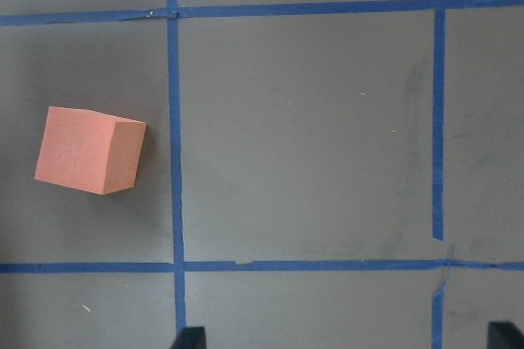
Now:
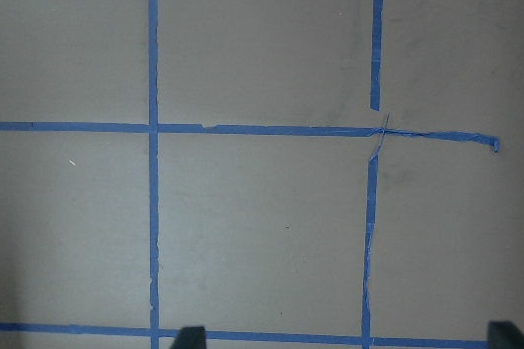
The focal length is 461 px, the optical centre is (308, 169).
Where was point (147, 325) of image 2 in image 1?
out of view
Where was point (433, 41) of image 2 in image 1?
[504, 158]
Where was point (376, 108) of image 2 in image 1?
[439, 237]
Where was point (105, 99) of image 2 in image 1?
[122, 235]
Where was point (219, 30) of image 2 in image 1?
[253, 153]
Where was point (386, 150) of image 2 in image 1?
[452, 284]
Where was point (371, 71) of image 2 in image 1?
[432, 195]
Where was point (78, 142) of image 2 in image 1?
[93, 284]
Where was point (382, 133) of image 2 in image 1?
[447, 266]
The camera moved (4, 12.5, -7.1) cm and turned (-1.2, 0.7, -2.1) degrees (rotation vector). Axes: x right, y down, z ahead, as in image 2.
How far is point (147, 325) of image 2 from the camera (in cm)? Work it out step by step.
In image 1: out of view, so can't triangulate
Depth ≈ 53.6 cm
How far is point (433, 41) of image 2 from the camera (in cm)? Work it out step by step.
In image 1: (504, 158)
Lens distortion: small
With the camera's turn undone = (504, 158) rotated by (1.2, -0.7, 2.1) degrees = (498, 155)
Shift in y = 155 - 41 = 114 px
Pixels from centre = 155 - 169 = -14 px
Depth = (focal length · move down - pixels from centre · move ahead) / shift = (461 · 12.5 - (-14) · (-7.1)) / 114 = (5762.5 - 99.4) / 114 = 5663.1 / 114 = 49.7 cm
